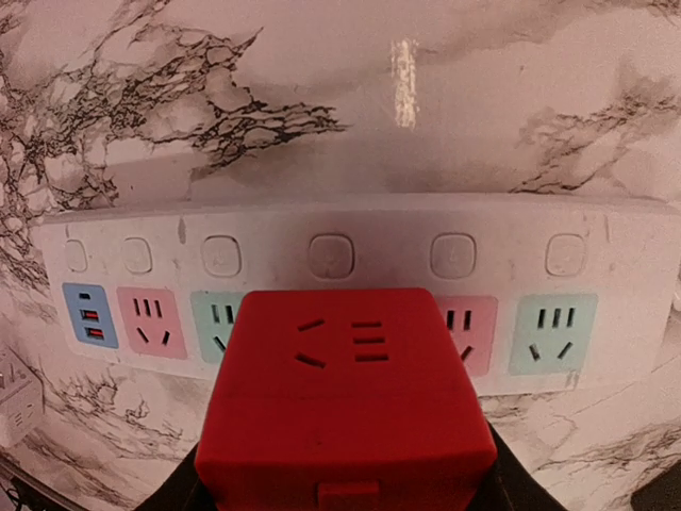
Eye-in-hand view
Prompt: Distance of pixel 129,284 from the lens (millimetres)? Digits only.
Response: 146

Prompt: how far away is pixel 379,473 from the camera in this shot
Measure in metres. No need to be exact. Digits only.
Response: 0.06

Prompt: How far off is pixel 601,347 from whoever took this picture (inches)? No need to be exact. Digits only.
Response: 5

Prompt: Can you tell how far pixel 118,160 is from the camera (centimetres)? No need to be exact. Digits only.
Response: 16

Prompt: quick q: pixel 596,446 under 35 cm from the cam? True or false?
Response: true

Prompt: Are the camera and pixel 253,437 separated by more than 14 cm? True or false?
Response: false

